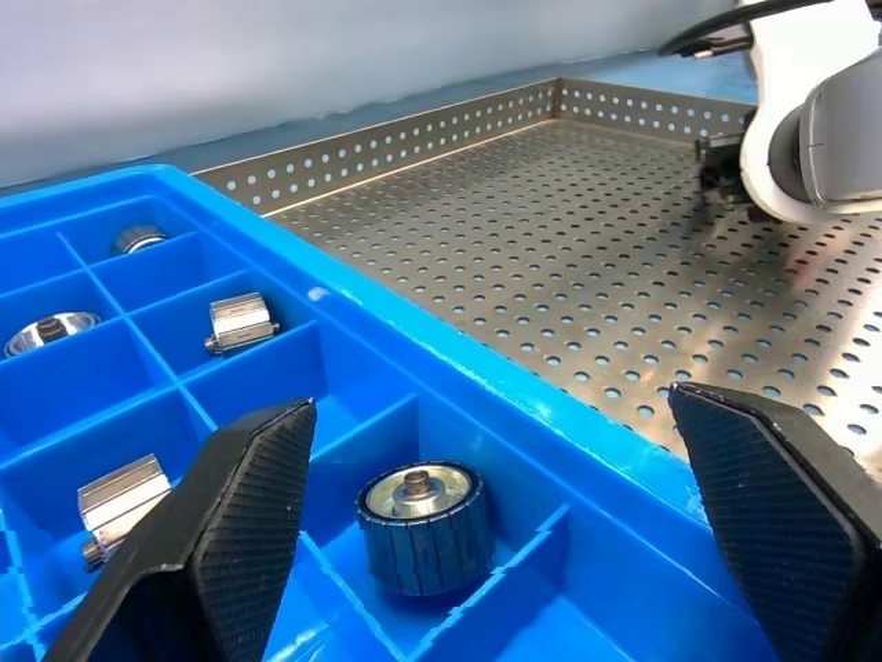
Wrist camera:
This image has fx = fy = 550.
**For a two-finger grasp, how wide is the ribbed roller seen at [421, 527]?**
From the image, the width of the ribbed roller seen at [421, 527] is estimated at 0.035 m.

